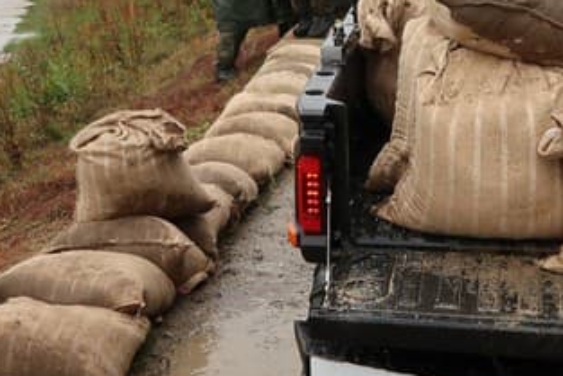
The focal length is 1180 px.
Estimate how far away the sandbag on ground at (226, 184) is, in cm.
507.0
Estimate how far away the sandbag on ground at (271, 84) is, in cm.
634.0
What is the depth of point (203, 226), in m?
4.55
